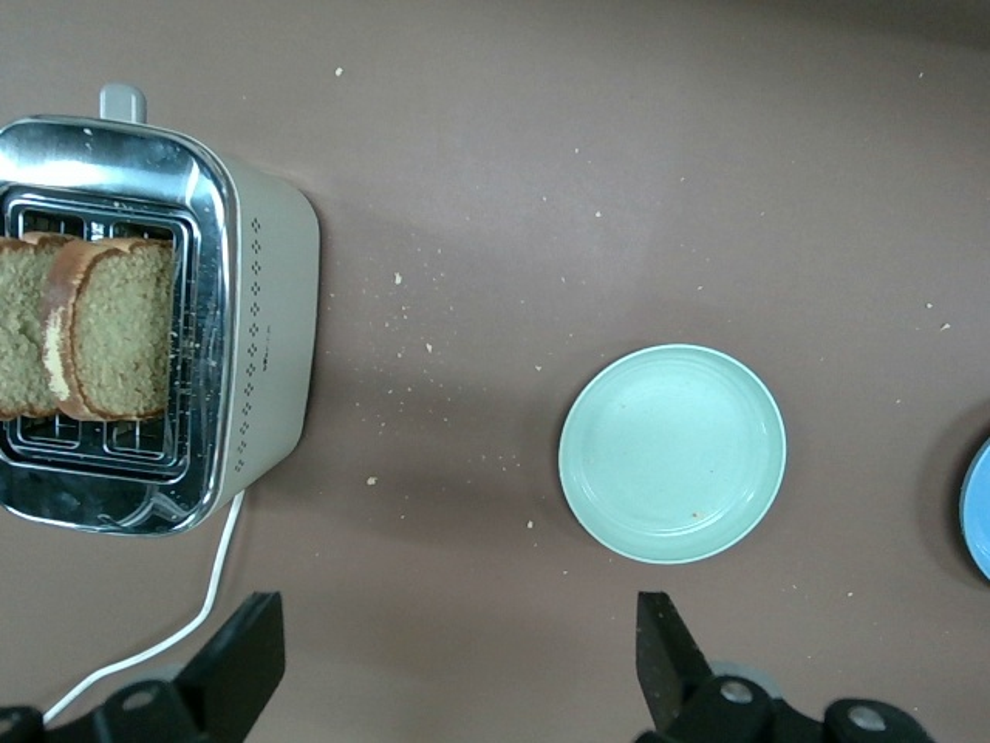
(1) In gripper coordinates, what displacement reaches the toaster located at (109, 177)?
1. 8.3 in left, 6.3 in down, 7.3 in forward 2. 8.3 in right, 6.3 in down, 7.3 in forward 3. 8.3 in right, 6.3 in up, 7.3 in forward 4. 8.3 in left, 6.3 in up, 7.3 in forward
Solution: 4
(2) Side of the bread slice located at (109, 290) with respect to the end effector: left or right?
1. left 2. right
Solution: 1
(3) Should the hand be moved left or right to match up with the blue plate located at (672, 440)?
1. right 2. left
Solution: 1
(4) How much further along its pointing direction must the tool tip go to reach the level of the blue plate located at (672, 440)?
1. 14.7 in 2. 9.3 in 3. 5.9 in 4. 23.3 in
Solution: 1
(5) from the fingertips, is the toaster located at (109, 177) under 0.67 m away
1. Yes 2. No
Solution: 1
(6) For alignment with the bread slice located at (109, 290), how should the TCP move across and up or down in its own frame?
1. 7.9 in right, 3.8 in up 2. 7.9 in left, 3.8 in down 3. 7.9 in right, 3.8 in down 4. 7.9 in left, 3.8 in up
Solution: 4
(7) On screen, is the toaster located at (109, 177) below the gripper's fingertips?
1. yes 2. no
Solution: 2
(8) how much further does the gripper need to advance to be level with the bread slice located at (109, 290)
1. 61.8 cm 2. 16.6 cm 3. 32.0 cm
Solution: 2
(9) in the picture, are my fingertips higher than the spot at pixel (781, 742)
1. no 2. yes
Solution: 2
